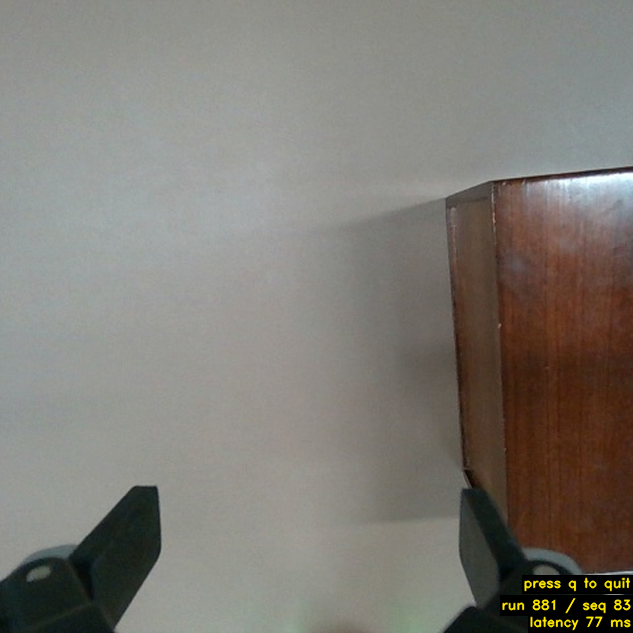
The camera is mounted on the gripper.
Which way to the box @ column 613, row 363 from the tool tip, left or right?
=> Right.
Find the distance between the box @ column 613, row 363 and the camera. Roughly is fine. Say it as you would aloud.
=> Forty-one centimetres.
